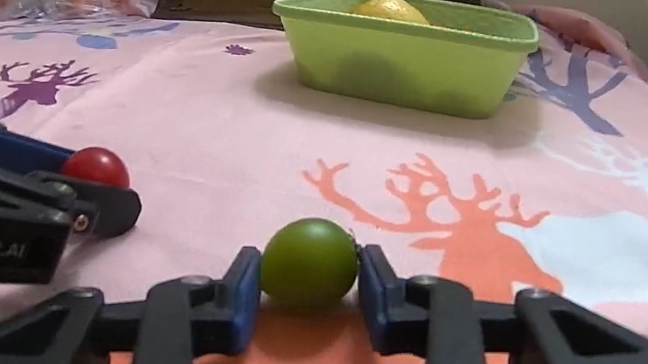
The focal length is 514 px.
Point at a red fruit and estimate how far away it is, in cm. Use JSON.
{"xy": [94, 166], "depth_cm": 18.1}
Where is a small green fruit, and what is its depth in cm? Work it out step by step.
Location: (310, 271)
Edge pixels: (309, 218), (309, 310)
Apparent size = 310 - 218 = 92 px
Physical size ≈ 2.6 cm
Depth = focal length * physical size / apparent size = 514 * 2.6 / 92 = 14.5 cm
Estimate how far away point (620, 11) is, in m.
0.53
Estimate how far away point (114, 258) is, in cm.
16.9
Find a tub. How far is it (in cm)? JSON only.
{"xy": [404, 61], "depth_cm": 29.6}
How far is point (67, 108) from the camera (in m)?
0.27
